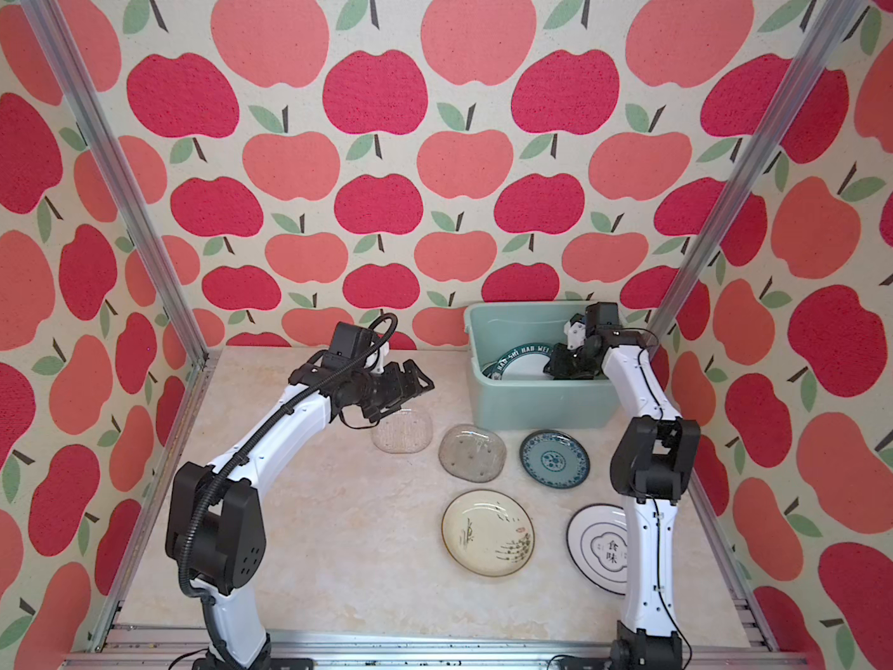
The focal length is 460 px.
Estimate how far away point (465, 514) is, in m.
0.938
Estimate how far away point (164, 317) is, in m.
1.123
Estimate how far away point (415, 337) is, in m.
1.242
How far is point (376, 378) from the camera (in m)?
0.769
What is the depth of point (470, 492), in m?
0.951
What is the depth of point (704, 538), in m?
0.923
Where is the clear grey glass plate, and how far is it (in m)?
(467, 452), 1.047 m
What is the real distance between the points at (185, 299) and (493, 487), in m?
0.853
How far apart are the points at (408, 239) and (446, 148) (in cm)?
20.1
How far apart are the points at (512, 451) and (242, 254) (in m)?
0.754
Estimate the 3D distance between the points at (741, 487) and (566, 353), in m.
0.428
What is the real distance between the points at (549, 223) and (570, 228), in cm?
5.2
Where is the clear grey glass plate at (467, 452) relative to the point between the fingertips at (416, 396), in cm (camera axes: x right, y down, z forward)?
12.3, 12.7, 17.4
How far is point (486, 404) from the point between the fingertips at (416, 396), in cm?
20.7
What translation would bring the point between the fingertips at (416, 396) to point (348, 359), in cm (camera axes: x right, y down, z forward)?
-10.9, -5.4, -18.0
